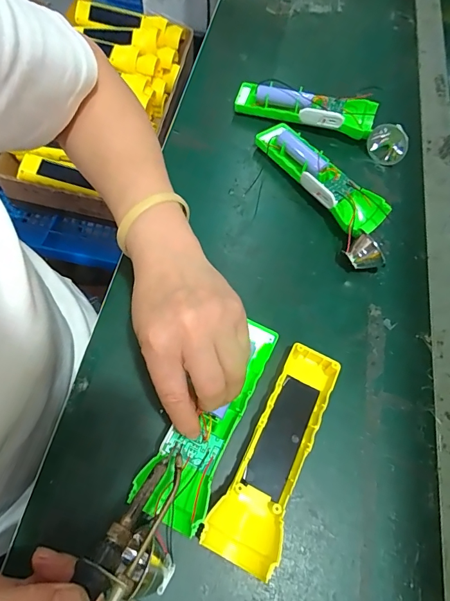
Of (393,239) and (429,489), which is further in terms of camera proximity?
(393,239)

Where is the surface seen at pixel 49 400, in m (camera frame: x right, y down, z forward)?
(-0.145, 0.082, 0.318)

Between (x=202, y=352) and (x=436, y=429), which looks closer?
(x=202, y=352)

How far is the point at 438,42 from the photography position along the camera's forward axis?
57.3cm

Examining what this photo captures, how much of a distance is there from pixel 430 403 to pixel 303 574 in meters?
0.169

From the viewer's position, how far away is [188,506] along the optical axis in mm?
277

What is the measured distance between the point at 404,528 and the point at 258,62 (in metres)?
0.543

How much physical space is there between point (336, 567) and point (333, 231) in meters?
0.292

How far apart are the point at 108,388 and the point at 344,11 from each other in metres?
0.639

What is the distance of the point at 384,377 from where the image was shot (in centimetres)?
33.6

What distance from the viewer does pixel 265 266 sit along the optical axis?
380 millimetres

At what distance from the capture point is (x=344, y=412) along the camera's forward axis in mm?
320

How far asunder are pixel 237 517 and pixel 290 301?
0.607 feet

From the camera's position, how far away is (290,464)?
289 millimetres

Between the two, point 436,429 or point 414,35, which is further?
point 414,35

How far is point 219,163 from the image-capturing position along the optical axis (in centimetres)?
43.2

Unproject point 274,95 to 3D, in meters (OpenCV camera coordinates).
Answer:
(0.057, -0.238, 0.449)

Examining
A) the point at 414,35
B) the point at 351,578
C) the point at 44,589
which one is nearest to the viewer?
the point at 44,589

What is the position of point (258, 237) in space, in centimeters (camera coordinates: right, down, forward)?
(3.4, -6.5, 39.4)

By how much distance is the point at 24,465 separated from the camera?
0.307 metres

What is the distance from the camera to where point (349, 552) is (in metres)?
0.275

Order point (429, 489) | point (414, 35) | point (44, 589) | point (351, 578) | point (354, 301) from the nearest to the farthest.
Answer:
1. point (44, 589)
2. point (351, 578)
3. point (429, 489)
4. point (354, 301)
5. point (414, 35)

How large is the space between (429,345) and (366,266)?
0.092 m
